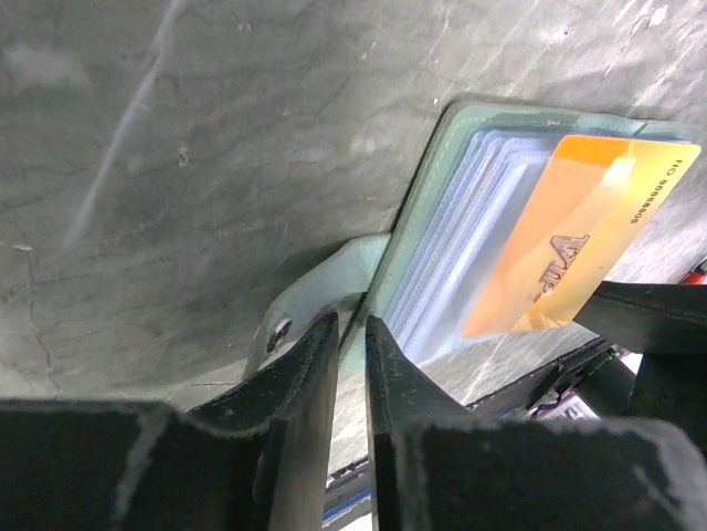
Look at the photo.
[request] please estimate depth for the surface at (467, 235)
[reply] Approximately 0.139 metres.
[request] Now determine: the surface at (408, 91) or the surface at (549, 65), which is farther from the camera?
[reply] It would be the surface at (549, 65).
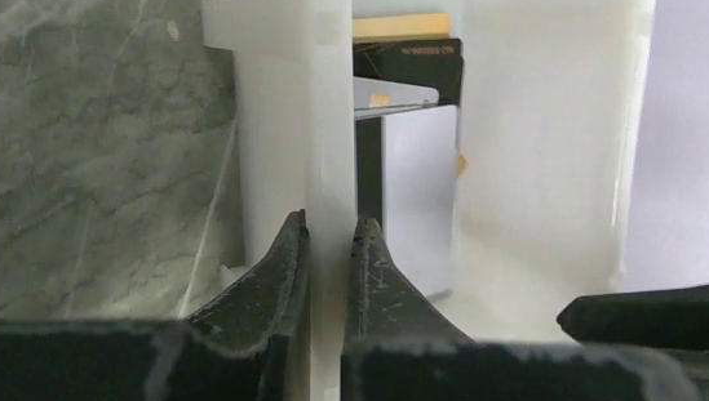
[request] please estimate depth for the surface at (553, 81)
[reply] Approximately 0.202 metres.
[request] Now determine: the surface at (75, 307) or the surface at (623, 172), which is farther from the camera?
[reply] It would be the surface at (623, 172).
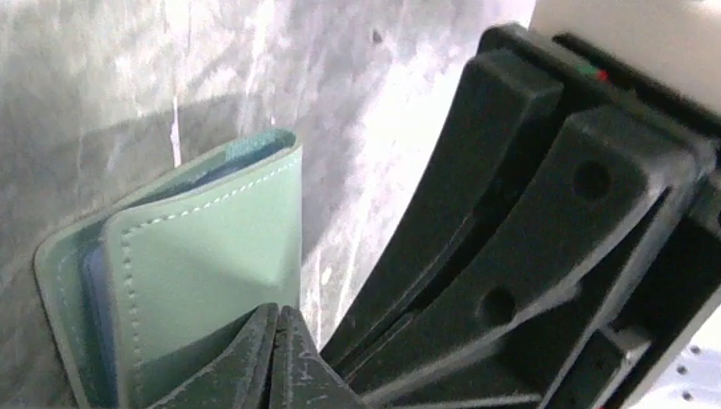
[request] please estimate depth for the surface at (635, 1)
[reply] Approximately 0.132 metres.
[request] Now determine: the surface at (108, 97) or the surface at (697, 212), which is farther from the camera?
[reply] It would be the surface at (697, 212).
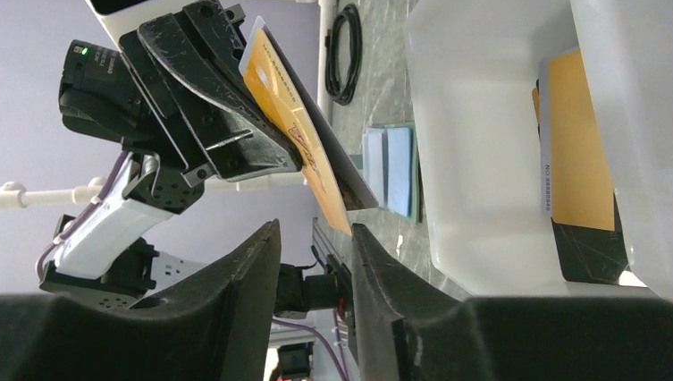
[request] please estimate depth for the surface at (101, 180)
[reply] Approximately 0.723 metres.
[request] Now determine: the surface at (298, 8) or the surface at (472, 36), which is farther from the camera?
[reply] It would be the surface at (298, 8).
